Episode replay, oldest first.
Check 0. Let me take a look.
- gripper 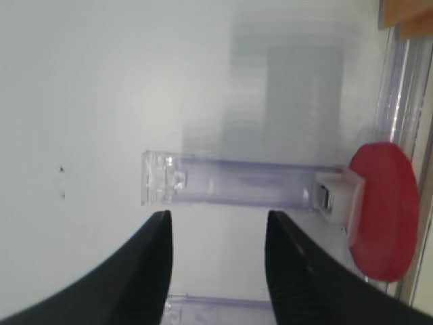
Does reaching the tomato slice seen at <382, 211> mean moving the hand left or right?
Right, that's it.
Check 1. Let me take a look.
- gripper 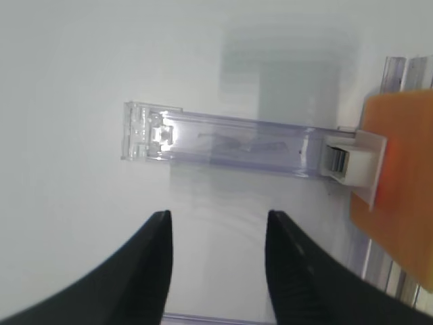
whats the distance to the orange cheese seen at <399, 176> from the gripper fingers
0.095 meters away.
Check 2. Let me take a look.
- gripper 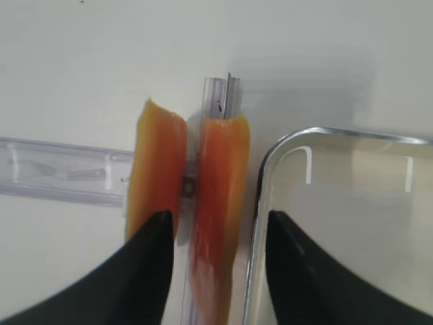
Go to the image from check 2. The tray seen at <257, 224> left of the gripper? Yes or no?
no
